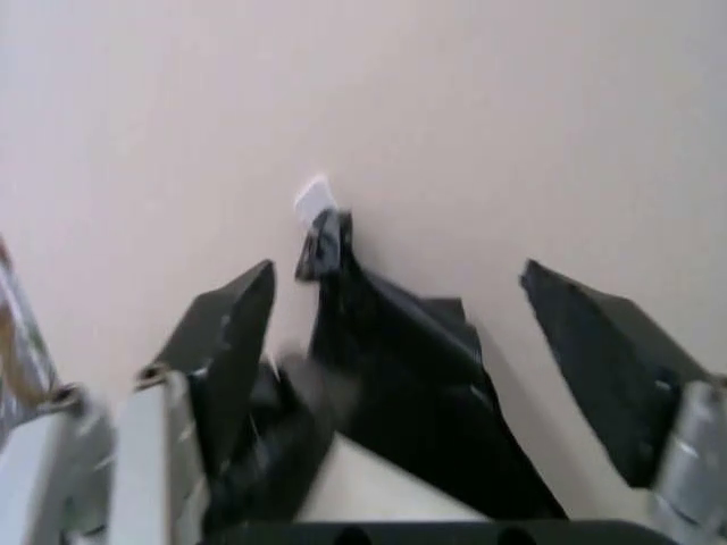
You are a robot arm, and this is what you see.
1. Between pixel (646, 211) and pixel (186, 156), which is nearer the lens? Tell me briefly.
In the depth comparison of pixel (186, 156) and pixel (646, 211), the closer one is pixel (646, 211).
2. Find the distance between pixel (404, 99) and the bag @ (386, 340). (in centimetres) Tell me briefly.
The straight-line distance between pixel (404, 99) and the bag @ (386, 340) is 18.7 cm.
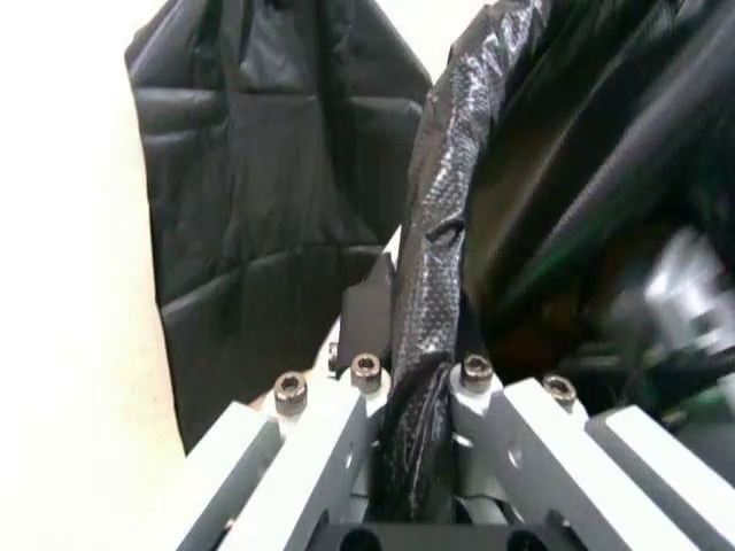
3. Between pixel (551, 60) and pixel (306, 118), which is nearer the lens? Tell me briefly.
In the depth comparison of pixel (306, 118) and pixel (551, 60), the closer one is pixel (551, 60).
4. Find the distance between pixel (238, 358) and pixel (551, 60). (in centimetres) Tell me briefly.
The straight-line distance between pixel (238, 358) and pixel (551, 60) is 33.7 cm.
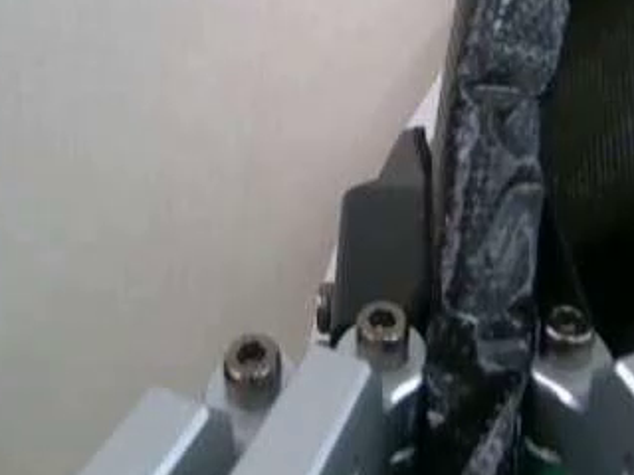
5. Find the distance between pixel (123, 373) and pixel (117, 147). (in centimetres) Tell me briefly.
The straight-line distance between pixel (123, 373) and pixel (117, 147) is 11.2 cm.
